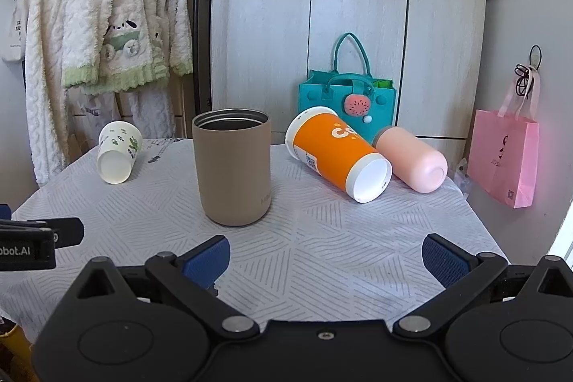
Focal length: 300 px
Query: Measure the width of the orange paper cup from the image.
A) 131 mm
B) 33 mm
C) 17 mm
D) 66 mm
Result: D
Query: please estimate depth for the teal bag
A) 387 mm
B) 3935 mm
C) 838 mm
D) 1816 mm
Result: C
